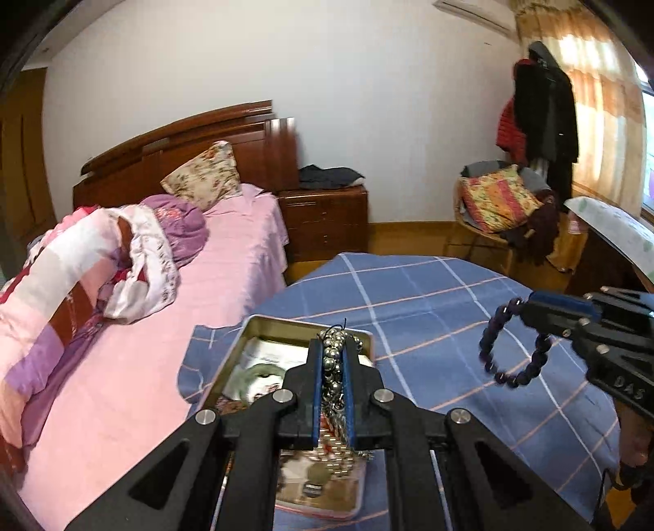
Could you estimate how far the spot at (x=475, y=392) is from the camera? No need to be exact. 9 inches.
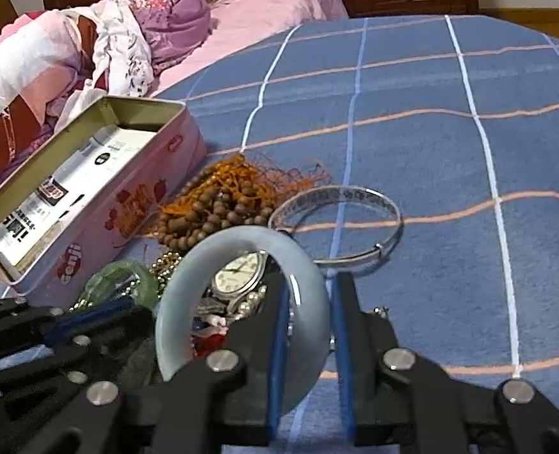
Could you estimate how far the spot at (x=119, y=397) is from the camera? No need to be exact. 3 inches.
